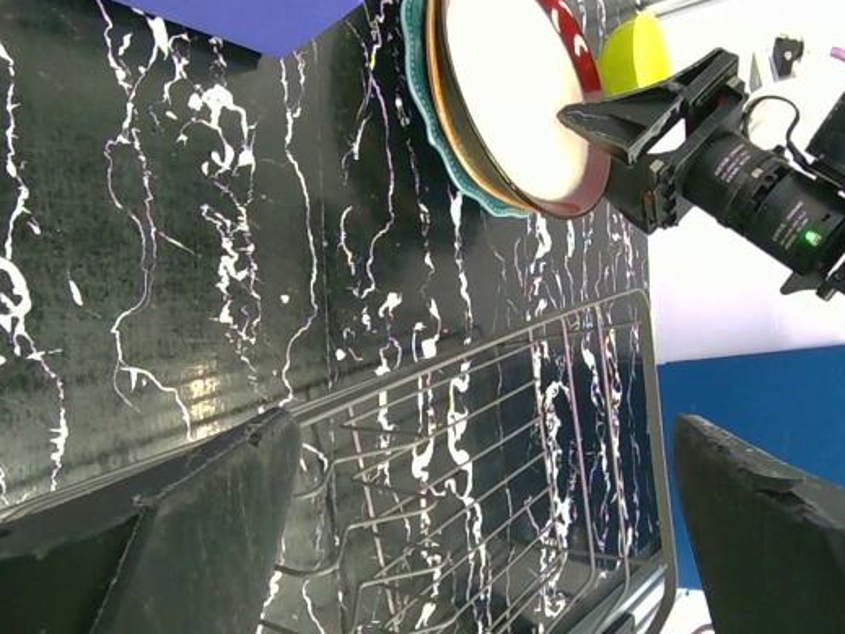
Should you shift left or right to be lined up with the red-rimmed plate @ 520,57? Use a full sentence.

Compared with the jaws, the red-rimmed plate @ 520,57 is off to the right.

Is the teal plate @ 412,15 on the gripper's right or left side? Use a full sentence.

Relative to the gripper, the teal plate @ 412,15 is on the left.

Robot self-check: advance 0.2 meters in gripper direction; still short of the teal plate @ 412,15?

yep

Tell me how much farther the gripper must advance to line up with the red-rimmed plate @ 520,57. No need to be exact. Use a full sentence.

The fingertips would draw even with the red-rimmed plate @ 520,57 after a forward move of 38 centimeters.

